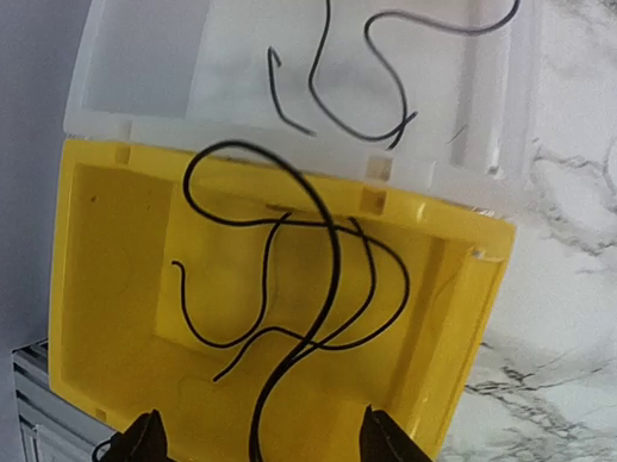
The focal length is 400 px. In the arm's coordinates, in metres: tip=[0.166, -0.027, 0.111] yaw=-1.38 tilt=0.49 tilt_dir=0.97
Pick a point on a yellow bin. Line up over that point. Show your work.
Yellow bin: at (103, 288)
Where the gripper would land: (339, 312)
Offset right in the picture: about -0.101 m
Offset up in the picture: about 0.017 m
Picture right, in the arm's axes = (cos(yaw), sin(yaw)) = (cos(-1.38), sin(-1.38)) = (0.190, -0.982)
Picture up, in the arm's axes = (-sin(yaw), cos(yaw)) = (0.982, 0.190)
Move = offset right * picture right + offset up * picture up = -0.101 * (0.190, -0.982) + 0.017 * (0.982, 0.190) = (-0.002, 0.102) m
Goal = tip + move = (0.166, -0.027) + (-0.002, 0.102) = (0.164, 0.075) m
Length of the move = sqrt((-0.002)^2 + 0.102^2) = 0.102 m
Lined up already (within 0.02 m)? 0.102 >= 0.02, so no
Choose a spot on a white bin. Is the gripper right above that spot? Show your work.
White bin: at (143, 62)
Where the gripper would land: (339, 312)
Offset right in the picture: about -0.078 m
Offset up in the picture: about 0.121 m
Picture right, in the arm's axes = (cos(yaw), sin(yaw)) = (cos(-1.38), sin(-1.38)) = (0.190, -0.982)
Picture up, in the arm's axes = (-sin(yaw), cos(yaw)) = (0.982, 0.190)
Move = offset right * picture right + offset up * picture up = -0.078 * (0.190, -0.982) + 0.121 * (0.982, 0.190) = (0.104, 0.100) m
Goal = tip + move = (0.166, -0.027) + (0.104, 0.100) = (0.270, 0.073) m
Length of the move = sqrt(0.104^2 + 0.100^2) = 0.144 m
Lined up (within 0.02 m)? 0.144 >= 0.02, so no
